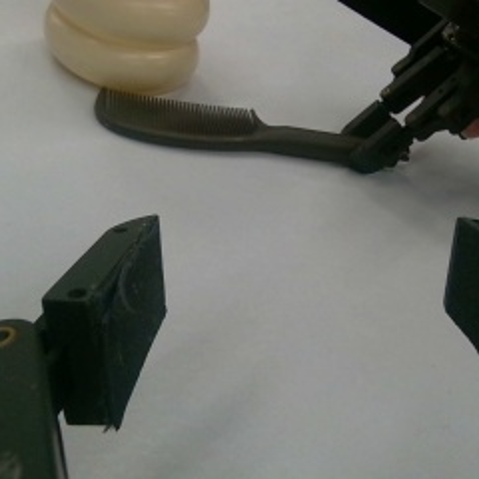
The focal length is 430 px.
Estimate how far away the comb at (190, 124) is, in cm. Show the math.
True span: about 17.0 cm
Opposite edges: (96, 111), (353, 148)
Span in the image = sqrt((353 - 96)^2 + (148 - 111)^2) = 260 px
Distance from the camera = focal length * true span / span in the image = 430 * 17.0 / 260 = 28.1 cm
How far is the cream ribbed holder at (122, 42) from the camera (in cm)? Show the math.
True span: about 9.3 cm
Opposite edges: (50, 46), (196, 46)
Span in the image = 196 - 50 = 146 px
Distance from the camera = focal length * true span / span in the image = 430 * 9.3 / 146 = 27.4 cm
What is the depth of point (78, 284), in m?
0.071
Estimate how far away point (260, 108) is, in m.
0.335
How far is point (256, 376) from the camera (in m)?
0.180
